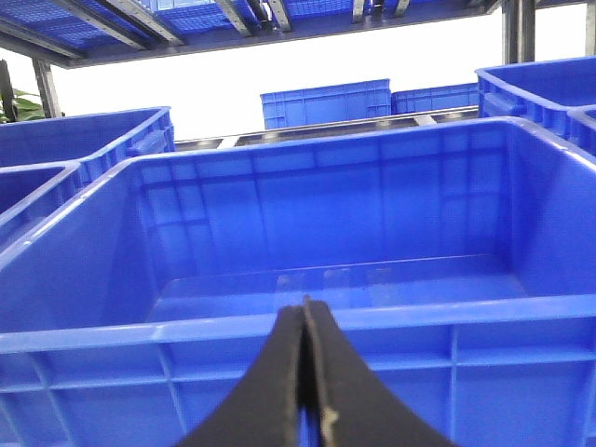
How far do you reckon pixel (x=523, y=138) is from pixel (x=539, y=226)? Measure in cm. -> Roughly 8.6 centimeters.
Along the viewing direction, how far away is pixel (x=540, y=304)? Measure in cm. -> Roughly 20.6 centimeters.
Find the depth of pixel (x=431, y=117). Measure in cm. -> Roughly 114.4 centimeters.
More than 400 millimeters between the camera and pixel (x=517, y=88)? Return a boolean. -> True
